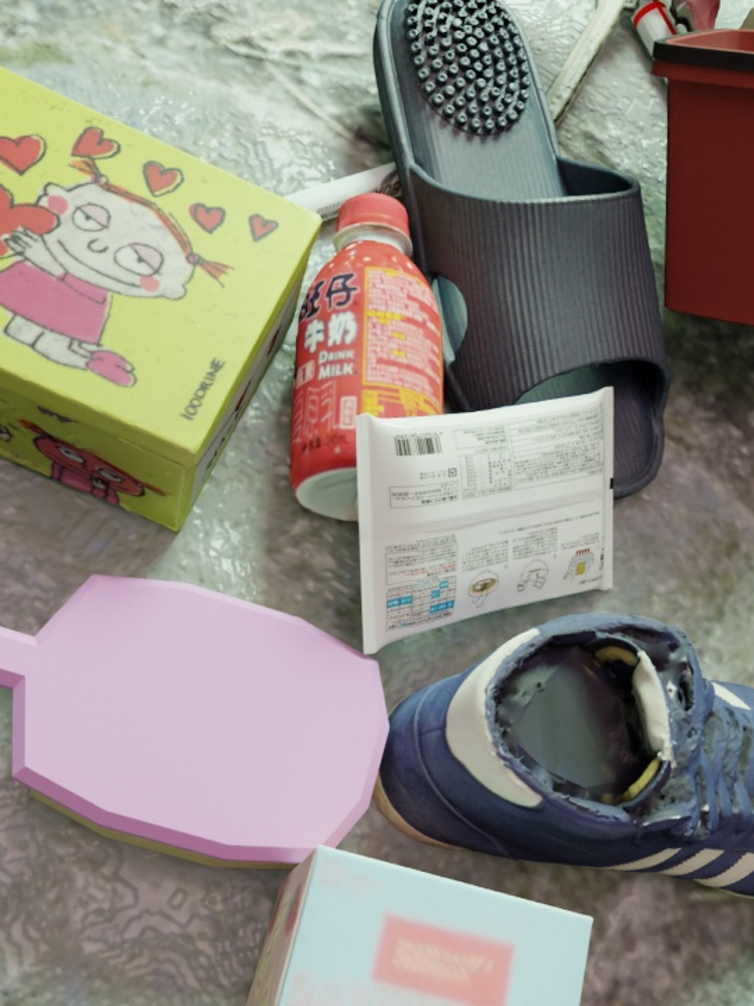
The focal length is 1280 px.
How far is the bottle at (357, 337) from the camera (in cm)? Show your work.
Endpoints: (355, 196), (355, 520)
Real size ≈ 13.5 cm
Size in pixels = 520 - 196 = 324 px
Distance = focal length * real size / size in pixels = 1280 * 13.5 / 324 = 53.3 cm
